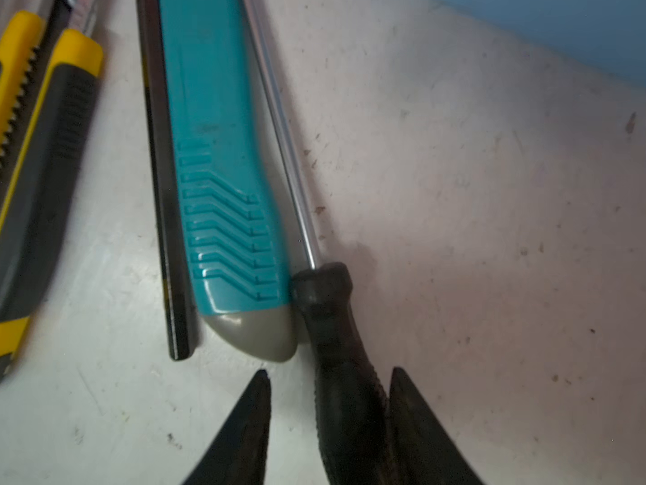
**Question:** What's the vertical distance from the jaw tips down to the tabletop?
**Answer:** approximately 21 millimetres

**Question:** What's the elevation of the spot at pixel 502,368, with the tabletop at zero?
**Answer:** approximately 0 millimetres

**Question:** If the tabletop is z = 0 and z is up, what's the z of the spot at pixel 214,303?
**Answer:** approximately 15 millimetres

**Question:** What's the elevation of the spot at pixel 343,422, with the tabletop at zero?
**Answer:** approximately 25 millimetres

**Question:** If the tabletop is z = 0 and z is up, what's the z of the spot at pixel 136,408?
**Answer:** approximately 0 millimetres

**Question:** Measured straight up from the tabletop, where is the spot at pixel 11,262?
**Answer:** approximately 16 millimetres

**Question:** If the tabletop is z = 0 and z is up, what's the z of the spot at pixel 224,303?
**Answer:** approximately 15 millimetres

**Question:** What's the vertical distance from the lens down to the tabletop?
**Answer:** approximately 113 millimetres

